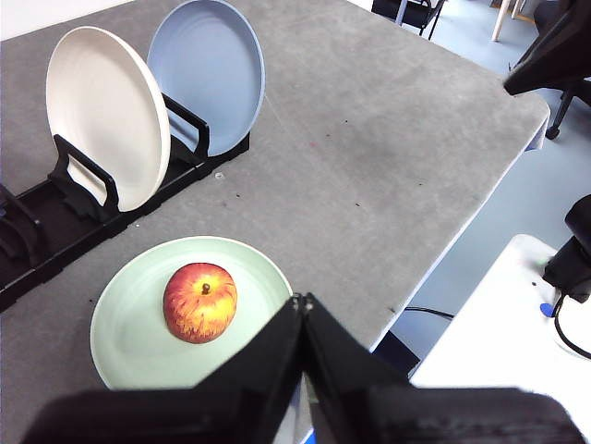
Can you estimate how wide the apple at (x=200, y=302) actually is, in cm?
6.8cm.
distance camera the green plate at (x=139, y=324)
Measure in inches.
17.0in.
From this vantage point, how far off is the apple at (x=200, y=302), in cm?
39.2cm.
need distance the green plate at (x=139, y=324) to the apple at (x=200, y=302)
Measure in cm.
8.8cm.
